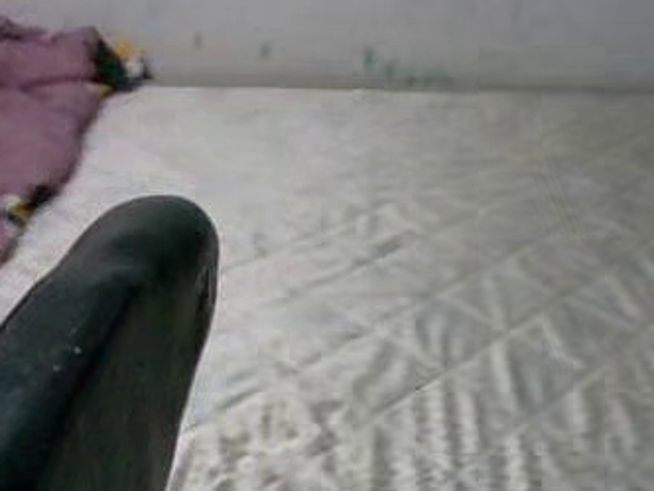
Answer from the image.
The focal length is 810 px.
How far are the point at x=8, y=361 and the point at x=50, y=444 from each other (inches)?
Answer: 0.4 inches
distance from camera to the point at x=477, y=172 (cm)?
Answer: 111.4 centimeters
